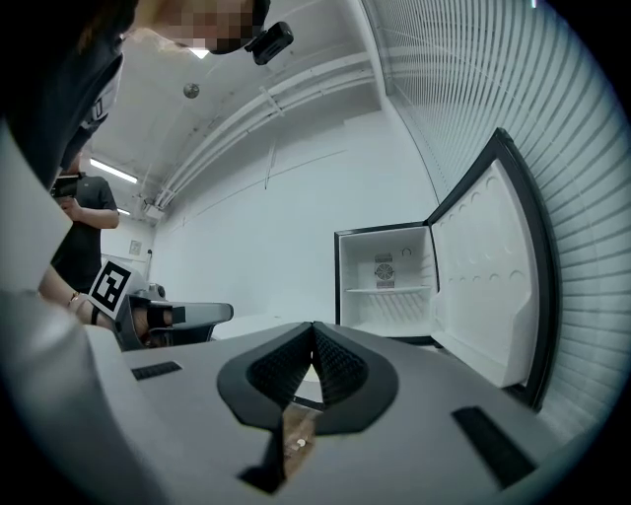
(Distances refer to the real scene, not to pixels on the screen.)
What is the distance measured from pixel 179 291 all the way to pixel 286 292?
2.521 meters

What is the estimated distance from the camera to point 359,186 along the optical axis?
104.3 cm

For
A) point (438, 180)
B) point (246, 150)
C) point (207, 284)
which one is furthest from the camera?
point (246, 150)

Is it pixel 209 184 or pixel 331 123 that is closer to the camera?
pixel 331 123

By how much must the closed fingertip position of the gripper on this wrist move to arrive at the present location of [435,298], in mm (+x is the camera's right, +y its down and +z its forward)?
(390, 99, 283)

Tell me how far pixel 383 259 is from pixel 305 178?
1025mm

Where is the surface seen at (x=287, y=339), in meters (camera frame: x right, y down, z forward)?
(-0.017, 0.053, 0.080)

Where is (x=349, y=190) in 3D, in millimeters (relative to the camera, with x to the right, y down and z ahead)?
(260, -457, 1075)

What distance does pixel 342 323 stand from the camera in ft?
1.877

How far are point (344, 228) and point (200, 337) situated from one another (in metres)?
0.989

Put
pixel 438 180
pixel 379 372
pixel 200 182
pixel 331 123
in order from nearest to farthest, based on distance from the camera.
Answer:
1. pixel 379 372
2. pixel 438 180
3. pixel 331 123
4. pixel 200 182

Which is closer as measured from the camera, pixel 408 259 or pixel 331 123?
pixel 408 259

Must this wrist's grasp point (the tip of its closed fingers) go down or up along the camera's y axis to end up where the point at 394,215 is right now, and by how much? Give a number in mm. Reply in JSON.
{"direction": "up", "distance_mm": 282}

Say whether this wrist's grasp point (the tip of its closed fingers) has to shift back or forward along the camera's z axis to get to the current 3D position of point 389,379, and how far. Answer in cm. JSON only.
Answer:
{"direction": "back", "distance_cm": 6.3}

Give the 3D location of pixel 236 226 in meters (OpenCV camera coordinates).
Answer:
(-0.929, -0.286, 1.615)

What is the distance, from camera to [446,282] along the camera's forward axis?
379 mm

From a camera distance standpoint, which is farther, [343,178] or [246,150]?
[246,150]

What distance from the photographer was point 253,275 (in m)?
1.324

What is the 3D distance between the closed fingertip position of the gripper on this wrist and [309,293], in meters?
0.981

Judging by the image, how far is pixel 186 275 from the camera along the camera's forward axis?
206.5cm

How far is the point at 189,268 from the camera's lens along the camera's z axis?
2.045 meters

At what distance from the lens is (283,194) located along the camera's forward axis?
137.8 cm

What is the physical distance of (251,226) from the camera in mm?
1481

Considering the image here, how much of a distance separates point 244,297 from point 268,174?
1.367 metres

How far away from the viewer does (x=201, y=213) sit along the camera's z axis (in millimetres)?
2195

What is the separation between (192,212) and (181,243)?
663 millimetres

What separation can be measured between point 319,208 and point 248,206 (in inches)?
36.09
